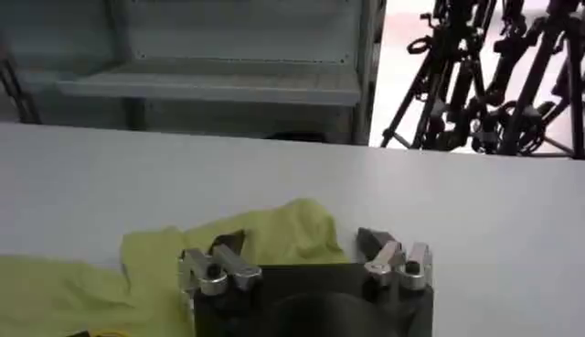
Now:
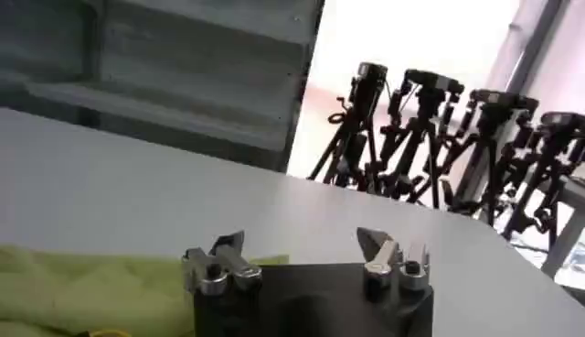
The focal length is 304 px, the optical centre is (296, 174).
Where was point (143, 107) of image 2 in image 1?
[183, 83]
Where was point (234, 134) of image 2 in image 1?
[295, 93]
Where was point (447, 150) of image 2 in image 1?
out of view
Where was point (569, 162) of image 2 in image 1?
out of view
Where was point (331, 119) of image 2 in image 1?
[411, 49]
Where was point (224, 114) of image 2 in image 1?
[276, 71]
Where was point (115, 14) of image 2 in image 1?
out of view
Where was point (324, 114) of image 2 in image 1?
[404, 43]
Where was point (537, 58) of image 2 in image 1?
out of view
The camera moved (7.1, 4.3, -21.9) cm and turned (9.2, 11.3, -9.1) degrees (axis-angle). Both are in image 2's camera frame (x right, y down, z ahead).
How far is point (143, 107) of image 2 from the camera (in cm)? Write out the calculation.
Match in image 1: (183, 83)
Lens distortion: small
Corrected for the turn = (183, 83) rotated by (-9.2, -11.3, 9.1) degrees = (129, 106)
Disparity in x = 129 - 143 = -14 px
Pixels from centre = 129 - 296 = -167 px
Depth = (focal length * move right - pixels from centre * move ahead) / disparity = (304 * 7.1 - (-167) * (-21.9)) / (-14) = (2158.4 - 3657.3) / (-14) = -1498.9 / (-14) = 107.1 cm
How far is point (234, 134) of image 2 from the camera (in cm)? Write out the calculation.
Match in image 1: (295, 93)
Lens distortion: small
Corrected for the turn = (295, 93) rotated by (-9.2, -11.3, 9.1) degrees = (244, 139)
Disparity in x = 244 - 234 = 10 px
Pixels from centre = 244 - 296 = -52 px
Depth = (focal length * move right - pixels from centre * move ahead) / disparity = (304 * 7.1 - (-52) * (-21.9)) / 10 = (2158.4 - 1138.8) / 10 = 1019.6 / 10 = 102.0 cm
